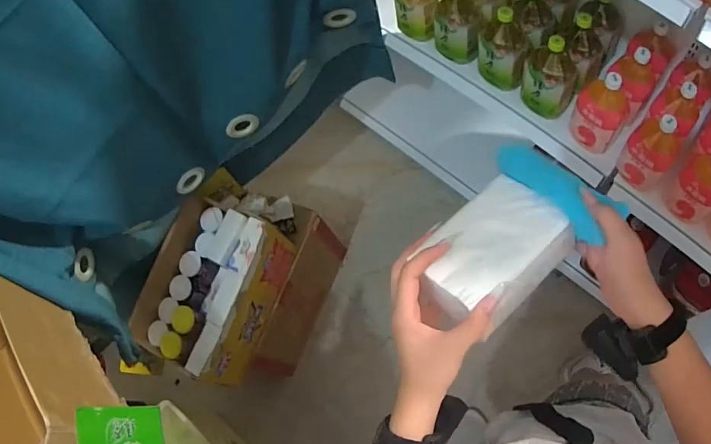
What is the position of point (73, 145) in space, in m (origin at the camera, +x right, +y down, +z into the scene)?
(-0.508, -0.130, 0.725)

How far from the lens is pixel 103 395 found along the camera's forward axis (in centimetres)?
70.2

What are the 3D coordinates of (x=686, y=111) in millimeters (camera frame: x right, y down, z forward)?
(605, -206, 696)

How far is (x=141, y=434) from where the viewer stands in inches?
25.10

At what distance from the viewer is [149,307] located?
111.7 centimetres

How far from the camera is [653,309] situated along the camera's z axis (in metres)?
0.34

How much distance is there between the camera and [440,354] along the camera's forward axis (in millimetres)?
368

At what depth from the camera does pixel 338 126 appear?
5.438 feet

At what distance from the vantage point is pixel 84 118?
2.337 ft

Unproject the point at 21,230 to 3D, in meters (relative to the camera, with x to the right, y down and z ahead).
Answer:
(-0.665, 0.020, 0.759)

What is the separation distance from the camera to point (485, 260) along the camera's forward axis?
37.7cm

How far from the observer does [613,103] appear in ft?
2.45

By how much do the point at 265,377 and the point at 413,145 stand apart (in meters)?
0.91

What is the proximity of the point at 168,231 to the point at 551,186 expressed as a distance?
3.112 feet
